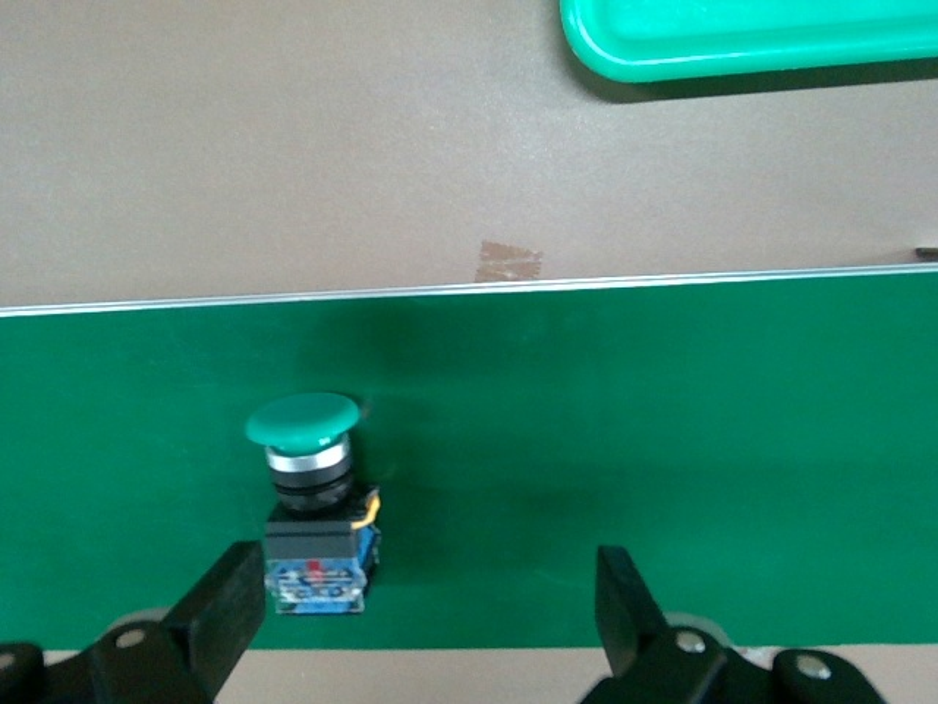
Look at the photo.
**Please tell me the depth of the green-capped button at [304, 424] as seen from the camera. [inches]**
Approximately 7.7 in.

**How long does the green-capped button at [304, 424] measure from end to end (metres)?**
Approximately 0.040 m.

